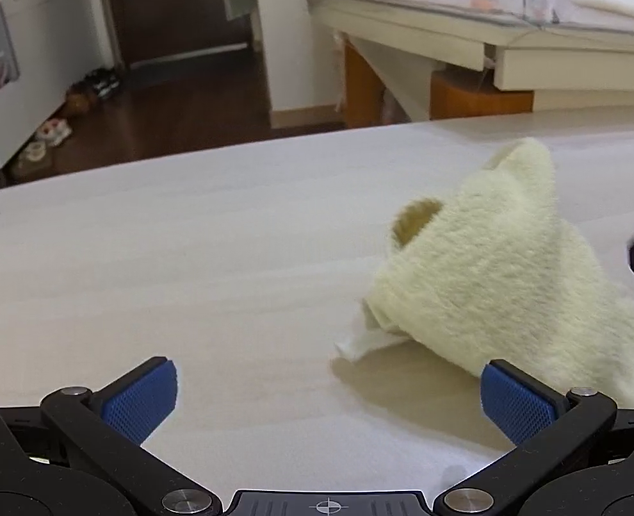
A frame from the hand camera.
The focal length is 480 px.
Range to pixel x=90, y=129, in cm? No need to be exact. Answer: 224 cm
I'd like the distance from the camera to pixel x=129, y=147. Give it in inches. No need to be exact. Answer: 78 in
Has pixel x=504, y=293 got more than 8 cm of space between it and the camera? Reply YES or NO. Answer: YES
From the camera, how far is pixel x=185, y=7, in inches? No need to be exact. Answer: 113 in
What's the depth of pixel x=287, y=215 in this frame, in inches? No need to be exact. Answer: 12 in
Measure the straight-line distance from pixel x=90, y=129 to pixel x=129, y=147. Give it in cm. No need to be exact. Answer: 47 cm
